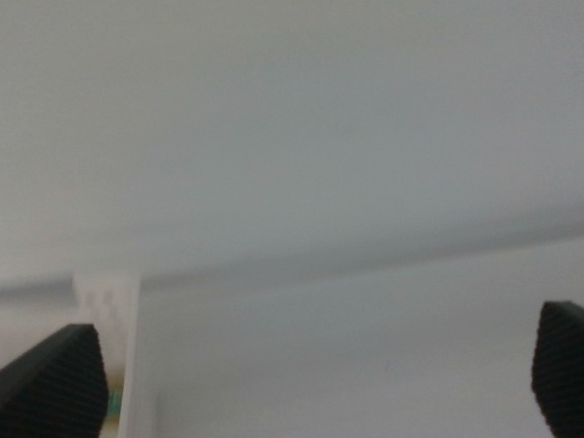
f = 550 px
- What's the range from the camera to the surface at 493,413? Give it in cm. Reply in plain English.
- The estimated depth of the surface at 493,413 from the camera is 48.6 centimetres.
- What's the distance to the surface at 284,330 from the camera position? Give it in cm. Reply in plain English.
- Looking through the camera, the surface at 284,330 is about 58.2 centimetres away.
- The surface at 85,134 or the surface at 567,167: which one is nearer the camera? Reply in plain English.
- Between the surface at 85,134 and the surface at 567,167, the one closer to the camera is the surface at 85,134.
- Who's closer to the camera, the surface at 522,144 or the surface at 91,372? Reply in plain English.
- For the surface at 522,144 versus the surface at 91,372, closer to the camera is the surface at 91,372.
